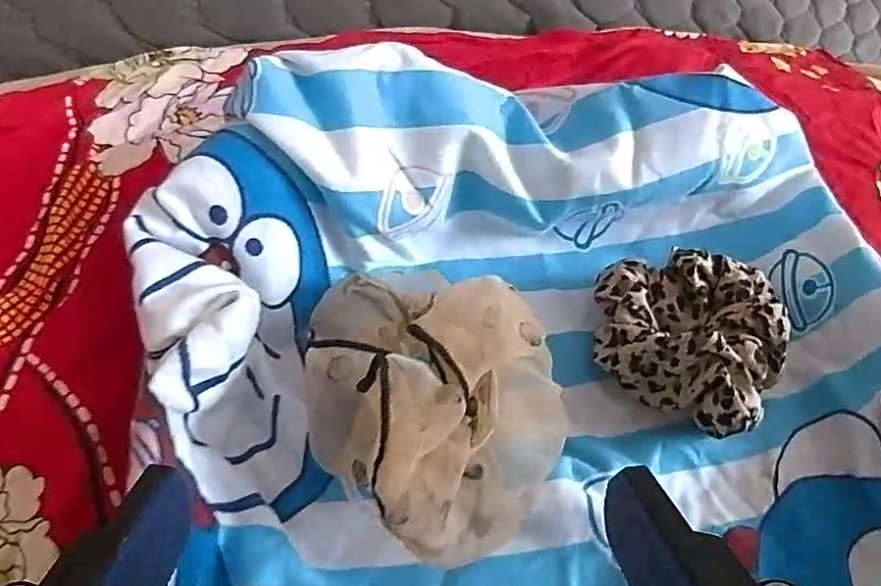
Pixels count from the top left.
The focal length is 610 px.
If the fingers spread to 5 cm, is the beige sheer scrunchie at 438,409 too wide for them?
A: No
B: Yes
Answer: B
Is the beige sheer scrunchie at 438,409 to the left or right of the leopard scrunchie at 694,333 in the image?
A: right
B: left
Answer: B
